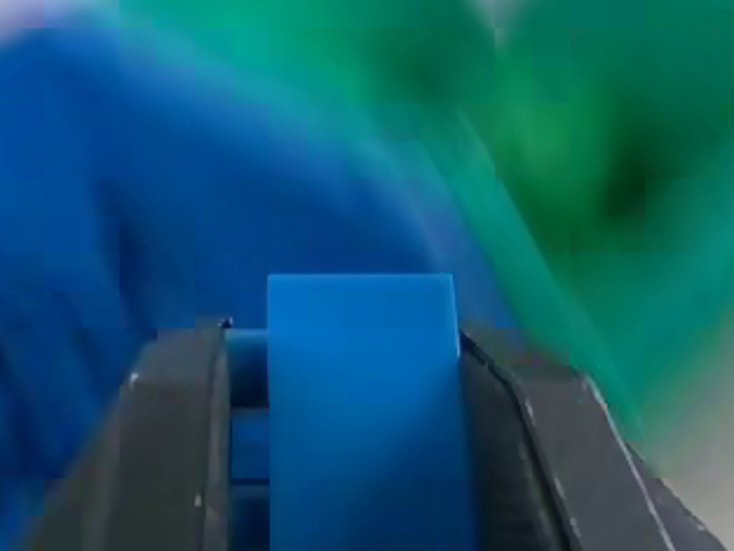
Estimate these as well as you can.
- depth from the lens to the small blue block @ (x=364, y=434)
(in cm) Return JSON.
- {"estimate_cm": 8.4}
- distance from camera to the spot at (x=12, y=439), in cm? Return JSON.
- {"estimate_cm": 20.0}
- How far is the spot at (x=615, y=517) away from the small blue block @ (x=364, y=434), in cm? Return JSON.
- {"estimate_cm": 2.6}
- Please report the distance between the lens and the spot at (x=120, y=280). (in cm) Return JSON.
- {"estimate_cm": 23.5}
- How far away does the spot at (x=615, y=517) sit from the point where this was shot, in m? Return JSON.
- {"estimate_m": 0.064}
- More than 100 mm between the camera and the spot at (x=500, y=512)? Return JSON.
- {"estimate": false}
